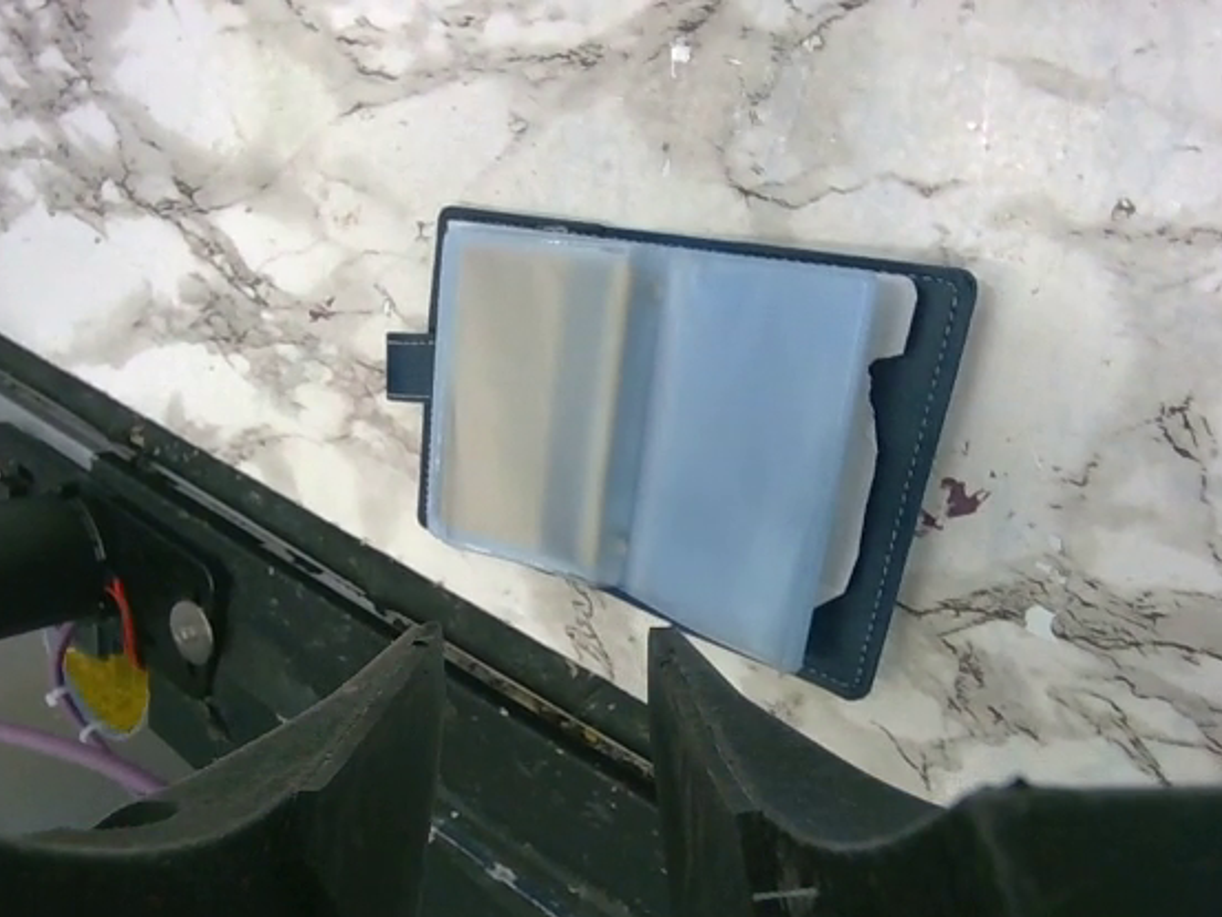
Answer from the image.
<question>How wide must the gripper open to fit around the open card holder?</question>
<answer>10.0 centimeters.</answer>
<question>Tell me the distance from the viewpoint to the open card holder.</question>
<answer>22.5 centimeters.</answer>
